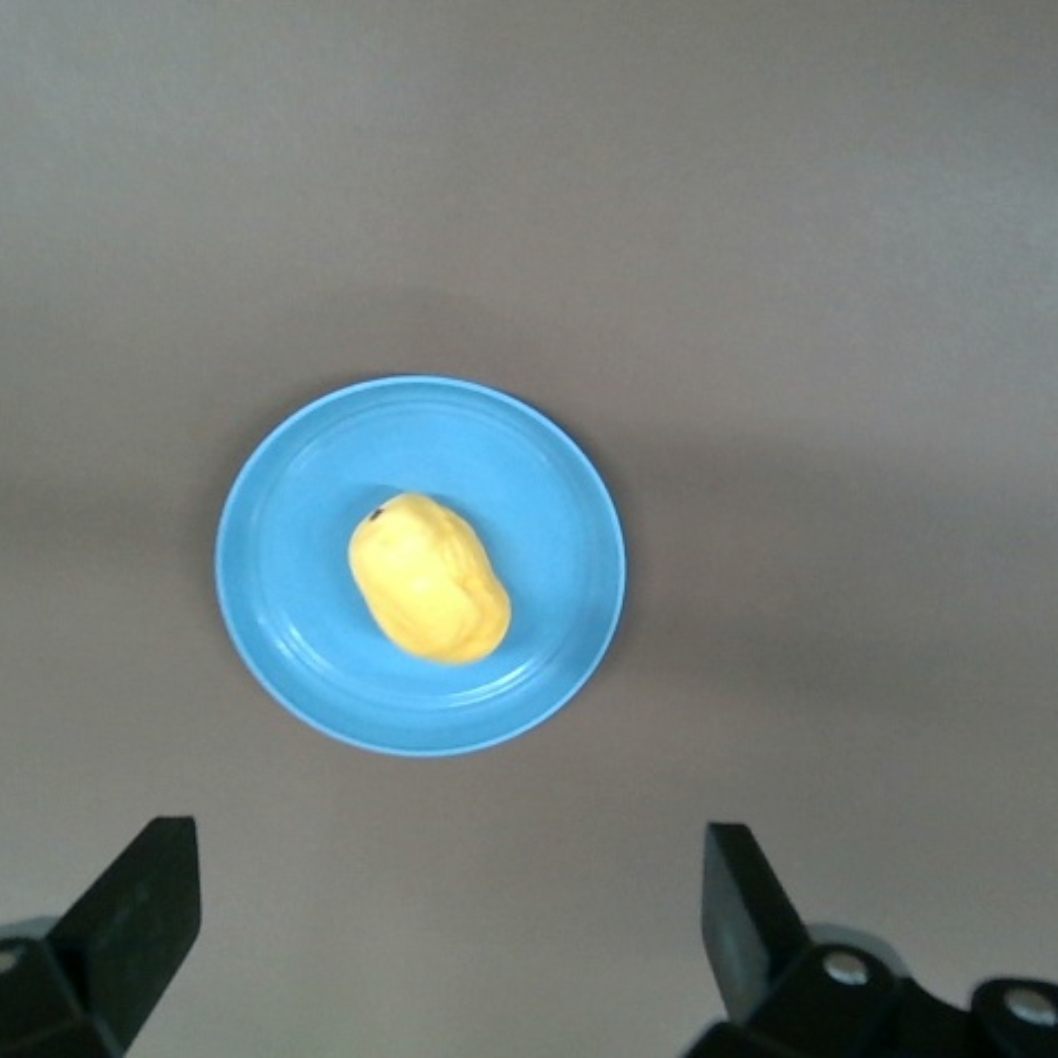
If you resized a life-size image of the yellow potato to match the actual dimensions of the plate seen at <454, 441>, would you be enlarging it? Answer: Yes.
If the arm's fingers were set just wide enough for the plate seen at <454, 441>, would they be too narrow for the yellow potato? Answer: No.
